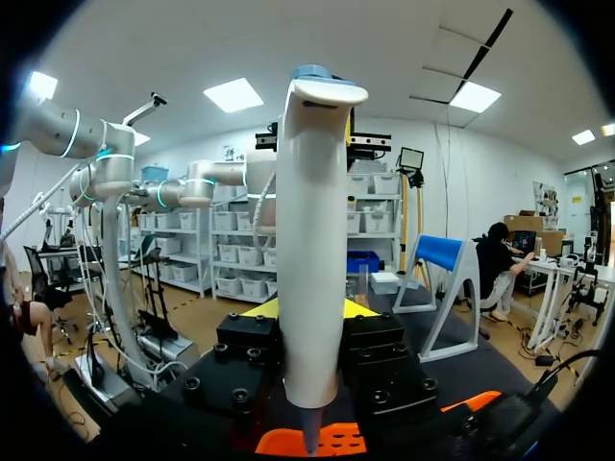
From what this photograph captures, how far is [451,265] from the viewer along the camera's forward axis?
35.3 centimetres

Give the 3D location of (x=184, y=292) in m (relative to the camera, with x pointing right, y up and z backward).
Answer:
(-1.963, -1.052, -2.552)

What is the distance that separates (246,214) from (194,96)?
5.694 feet

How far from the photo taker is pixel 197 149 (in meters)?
3.125

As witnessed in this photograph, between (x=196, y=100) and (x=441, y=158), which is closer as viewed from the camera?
(x=196, y=100)

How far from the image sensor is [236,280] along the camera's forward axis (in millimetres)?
2373

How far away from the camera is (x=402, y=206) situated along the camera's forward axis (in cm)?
202.0

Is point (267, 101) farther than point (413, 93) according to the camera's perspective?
Yes

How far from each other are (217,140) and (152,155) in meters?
2.062

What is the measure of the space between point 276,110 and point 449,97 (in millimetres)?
2360

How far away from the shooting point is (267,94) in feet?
6.921

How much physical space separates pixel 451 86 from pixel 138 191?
2946 millimetres

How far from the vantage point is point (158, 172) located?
2779 millimetres

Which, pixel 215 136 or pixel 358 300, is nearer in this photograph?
pixel 358 300

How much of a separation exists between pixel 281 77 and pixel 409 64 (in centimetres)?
137.4

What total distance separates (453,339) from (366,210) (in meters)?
1.805

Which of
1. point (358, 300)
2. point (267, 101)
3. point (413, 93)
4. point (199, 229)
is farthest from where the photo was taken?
point (199, 229)

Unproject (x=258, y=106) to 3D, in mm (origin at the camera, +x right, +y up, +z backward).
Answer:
(-717, 1614, -2373)

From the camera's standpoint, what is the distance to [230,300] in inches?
98.17

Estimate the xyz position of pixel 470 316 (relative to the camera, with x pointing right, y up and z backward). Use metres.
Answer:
(1.857, -1.079, -1.639)

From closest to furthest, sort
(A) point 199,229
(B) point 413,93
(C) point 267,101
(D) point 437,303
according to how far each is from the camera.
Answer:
(D) point 437,303 → (B) point 413,93 → (C) point 267,101 → (A) point 199,229

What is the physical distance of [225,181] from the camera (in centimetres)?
78.7

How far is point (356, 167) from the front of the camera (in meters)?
2.652
